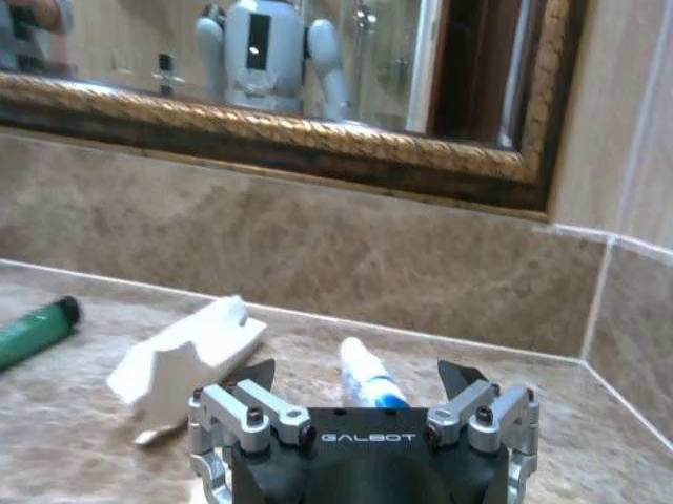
**Question:** what depth is the spot at (x=211, y=258) at
(A) 7.4 centimetres
(B) 23.9 centimetres
(C) 13.3 centimetres
(D) 42.9 centimetres
**Answer:** D

**Question:** How far off is the spot at (x=542, y=291) from the spot at (x=38, y=108)?
(A) 102.8 centimetres
(B) 62.9 centimetres
**Answer:** B

**Question:** Judge whether the spot at (x=256, y=191) lies more than 82 centimetres away from the camera.
(A) No
(B) Yes
**Answer:** A

**Question:** How far back from the lens is the spot at (x=643, y=161)?
(A) 38.3 centimetres
(B) 70.7 centimetres
**Answer:** A

**Question:** At what distance from the camera does the spot at (x=528, y=376) appear?
(A) 37.8 centimetres
(B) 73.5 centimetres
**Answer:** A

**Question:** Depth estimate for the spot at (x=412, y=201), please.
(A) 40.5 centimetres
(B) 26.1 centimetres
(C) 63.1 centimetres
**Answer:** A

**Question:** Please estimate how far the spot at (x=528, y=376) lies from the spot at (x=412, y=201).
(A) 12.1 centimetres
(B) 19.6 centimetres
**Answer:** B

**Question:** What distance separates the spot at (x=38, y=108) from the camera?
(A) 85.9 centimetres
(B) 40.6 centimetres
(C) 59.1 centimetres
**Answer:** B

